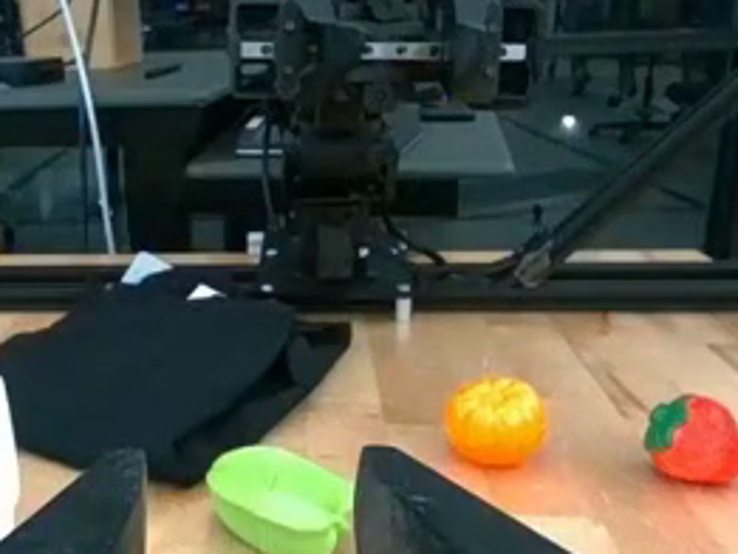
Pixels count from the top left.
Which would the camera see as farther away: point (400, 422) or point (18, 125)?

Point (18, 125) sits farther back.

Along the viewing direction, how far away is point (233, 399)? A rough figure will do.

About 54 cm from the camera.

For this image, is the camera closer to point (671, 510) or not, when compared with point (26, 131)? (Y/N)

Y.

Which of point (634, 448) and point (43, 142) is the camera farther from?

Point (43, 142), by depth.

